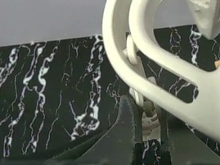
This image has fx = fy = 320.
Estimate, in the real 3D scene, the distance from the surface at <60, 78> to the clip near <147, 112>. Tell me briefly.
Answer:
Straight line: 59.9 cm.
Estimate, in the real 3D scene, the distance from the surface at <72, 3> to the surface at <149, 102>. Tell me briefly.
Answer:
Straight line: 52.7 cm.
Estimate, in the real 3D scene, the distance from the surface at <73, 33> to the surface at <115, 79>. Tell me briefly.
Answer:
Straight line: 15.9 cm.
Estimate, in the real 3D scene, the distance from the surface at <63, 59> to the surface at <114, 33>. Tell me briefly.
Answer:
Straight line: 62.0 cm.
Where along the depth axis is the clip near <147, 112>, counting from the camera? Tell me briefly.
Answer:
I'd estimate 13.0 cm.
